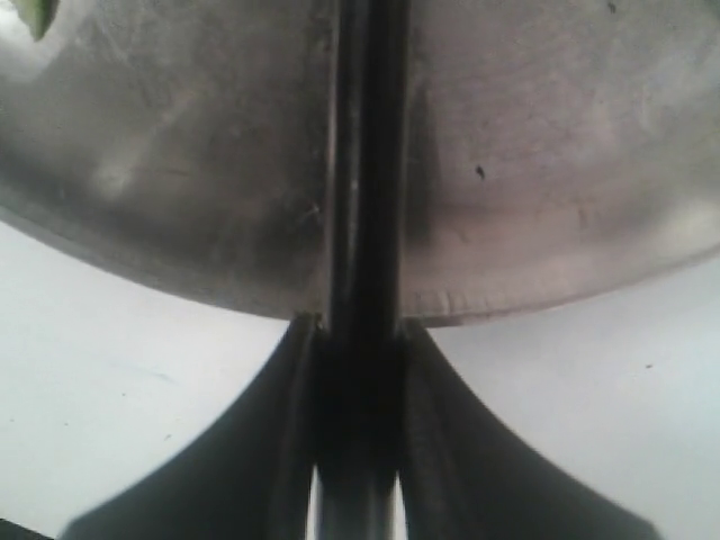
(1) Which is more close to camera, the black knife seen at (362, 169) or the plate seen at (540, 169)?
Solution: the black knife
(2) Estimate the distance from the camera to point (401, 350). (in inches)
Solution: 4.3 inches
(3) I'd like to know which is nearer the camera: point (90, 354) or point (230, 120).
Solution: point (230, 120)
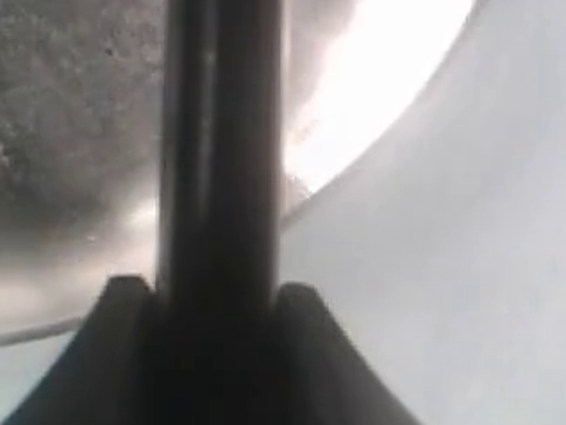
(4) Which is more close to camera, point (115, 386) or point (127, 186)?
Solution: point (115, 386)
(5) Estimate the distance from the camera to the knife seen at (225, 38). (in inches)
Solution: 4.4 inches
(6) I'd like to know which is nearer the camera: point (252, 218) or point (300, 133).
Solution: point (252, 218)
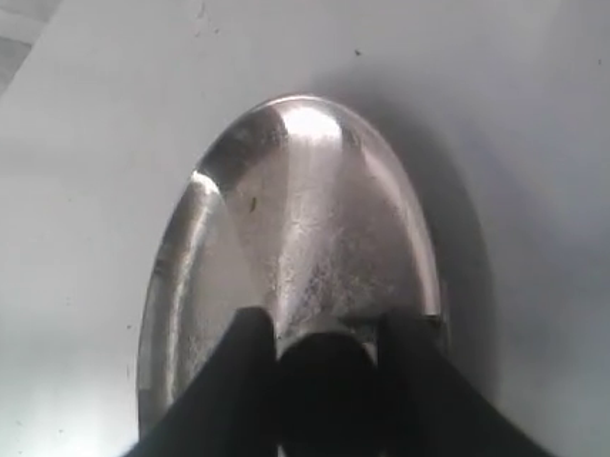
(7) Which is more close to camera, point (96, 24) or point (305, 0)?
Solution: point (305, 0)
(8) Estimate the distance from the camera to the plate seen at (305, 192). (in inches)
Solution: 14.3 inches
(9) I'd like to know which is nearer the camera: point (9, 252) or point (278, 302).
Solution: point (278, 302)
